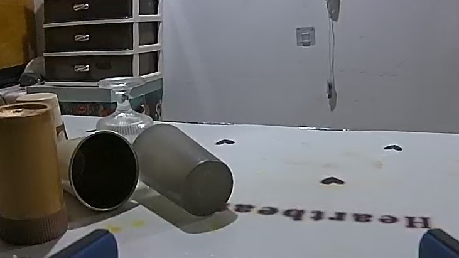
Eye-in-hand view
How about the toppled grey cup at pixel (184, 177), does it exceed 8.9 centimetres across?
No
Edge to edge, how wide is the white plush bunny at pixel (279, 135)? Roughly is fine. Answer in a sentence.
I can't find the white plush bunny in this picture.
